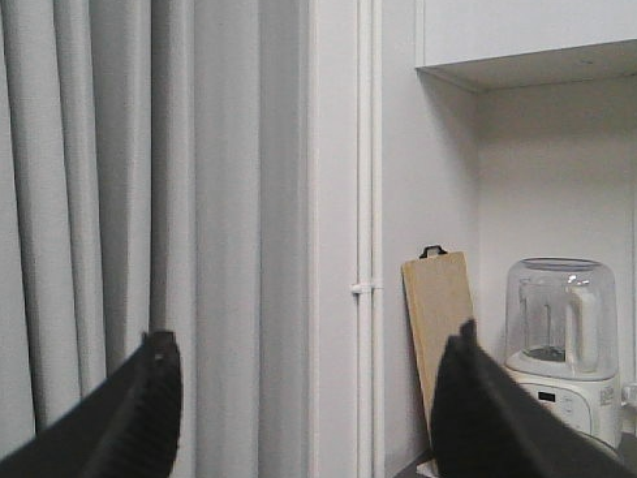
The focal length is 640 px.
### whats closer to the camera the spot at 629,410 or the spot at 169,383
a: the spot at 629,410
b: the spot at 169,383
b: the spot at 169,383

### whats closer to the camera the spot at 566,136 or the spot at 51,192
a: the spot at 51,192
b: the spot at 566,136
a: the spot at 51,192

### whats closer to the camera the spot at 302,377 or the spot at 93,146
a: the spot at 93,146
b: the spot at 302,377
a: the spot at 93,146

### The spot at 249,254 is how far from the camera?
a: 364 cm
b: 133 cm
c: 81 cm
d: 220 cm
c: 81 cm

